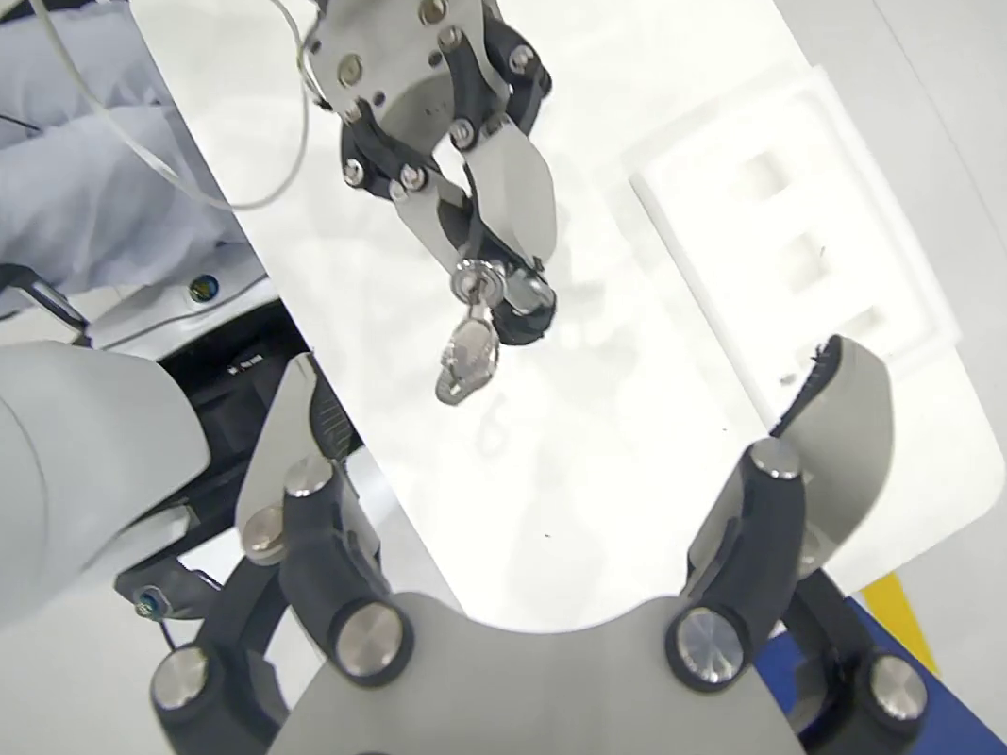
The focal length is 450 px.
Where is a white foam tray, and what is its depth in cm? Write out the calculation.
Position in the image: (797, 229)
Opposite edges: (700, 304), (892, 195)
Apparent size = sqrt((892 - 700)^2 + (304 - 195)^2) = 221 px
Real size: about 21.8 cm
Depth = focal length * real size / apparent size = 450 * 21.8 / 221 = 44.4 cm
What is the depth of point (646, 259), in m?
0.466
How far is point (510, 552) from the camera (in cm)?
48.2
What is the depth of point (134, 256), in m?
0.612
